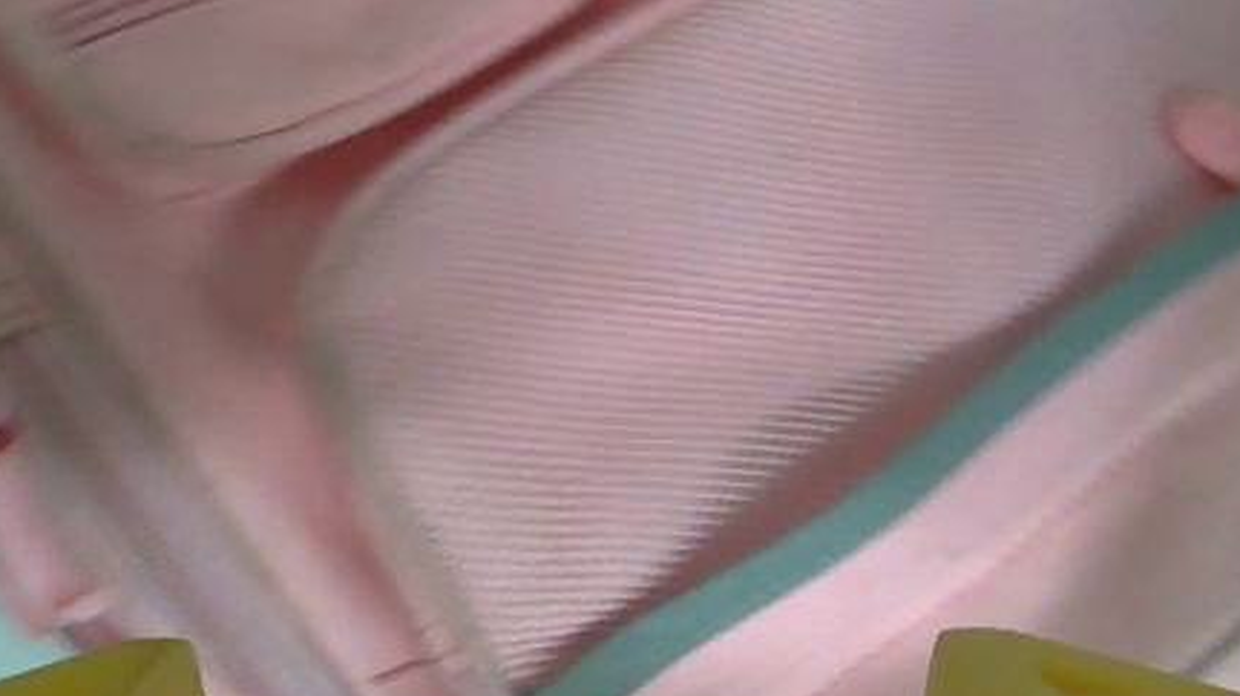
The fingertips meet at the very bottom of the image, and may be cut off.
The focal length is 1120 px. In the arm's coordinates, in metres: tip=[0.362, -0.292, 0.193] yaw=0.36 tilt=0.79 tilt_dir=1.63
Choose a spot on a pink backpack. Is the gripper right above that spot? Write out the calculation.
Pink backpack: pixel (550, 171)
Spot straight below the gripper: (399, 651)
Error right in the picture ≈ 0.024 m
Error up in the picture ≈ 0.083 m
Picture right, in the arm's axes = (cos(yaw), sin(yaw)) = (cos(0.36), sin(0.36)) = (0.936, 0.352)
Picture up, in the arm's axes = (-sin(yaw), cos(yaw)) = (-0.352, 0.936)
Move = error right * picture right + error up * picture up = 0.024 * (0.936, 0.352) + 0.083 * (-0.352, 0.936) = (-0.007, 0.086) m
New position = tip + move = (0.362, -0.292) + (-0.007, 0.086) = (0.355, -0.206) m
Distance to move = sqrt((-0.007)^2 + 0.086^2) = 0.086 m
Lined up (within 0.02 m)? 0.086 >= 0.02, so no
